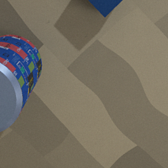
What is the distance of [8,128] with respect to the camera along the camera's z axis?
41.3 cm

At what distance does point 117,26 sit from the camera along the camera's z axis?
1.233ft

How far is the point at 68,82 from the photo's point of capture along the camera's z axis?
1.296ft

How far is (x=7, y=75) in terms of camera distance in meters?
0.268

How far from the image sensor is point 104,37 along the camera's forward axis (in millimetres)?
380

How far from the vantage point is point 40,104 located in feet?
1.325

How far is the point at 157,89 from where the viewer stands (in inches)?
15.57
